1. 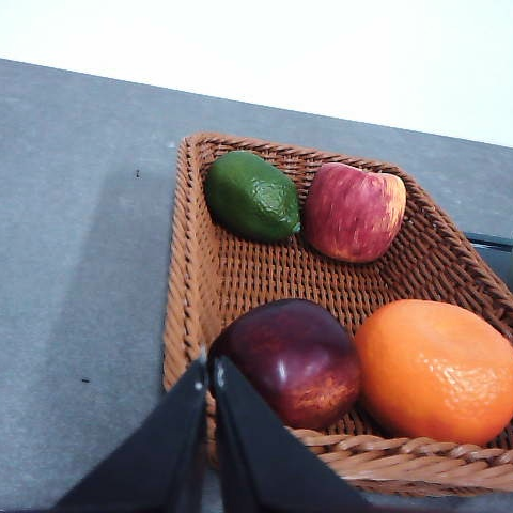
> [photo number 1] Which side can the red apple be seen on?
Right.
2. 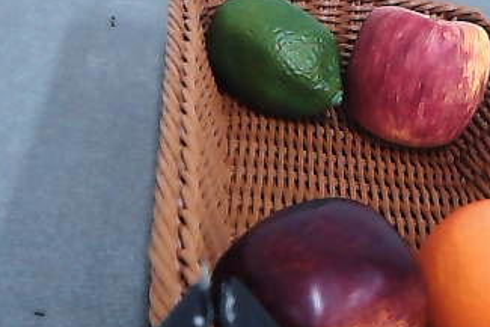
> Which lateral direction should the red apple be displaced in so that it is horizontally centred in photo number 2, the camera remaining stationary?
Left.
